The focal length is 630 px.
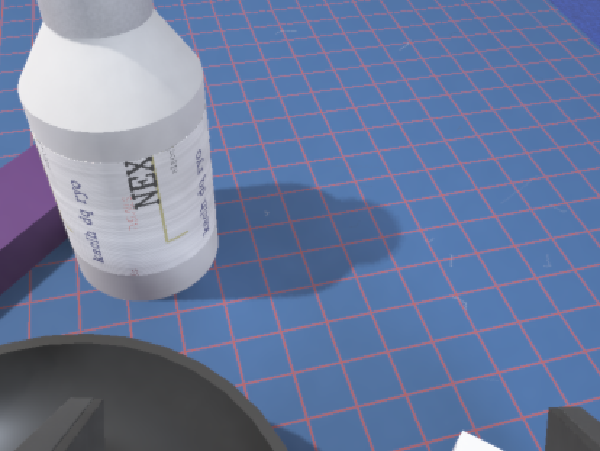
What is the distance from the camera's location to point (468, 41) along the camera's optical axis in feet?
1.179

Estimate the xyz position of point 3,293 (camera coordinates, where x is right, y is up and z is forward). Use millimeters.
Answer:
(-108, -25, 228)

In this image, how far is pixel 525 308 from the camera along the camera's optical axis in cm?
23.2

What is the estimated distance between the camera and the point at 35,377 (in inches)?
6.84

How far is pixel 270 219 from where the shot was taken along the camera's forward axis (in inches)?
10.15

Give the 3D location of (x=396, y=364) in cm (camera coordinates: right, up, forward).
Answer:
(3.3, -4.8, 21.3)

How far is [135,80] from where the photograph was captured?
0.171 meters

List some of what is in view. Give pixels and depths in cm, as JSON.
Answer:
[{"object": "bottle", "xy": [119, 122], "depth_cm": 17.1}]

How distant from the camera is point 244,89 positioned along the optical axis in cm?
32.0

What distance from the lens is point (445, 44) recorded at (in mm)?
356

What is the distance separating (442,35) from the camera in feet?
1.190
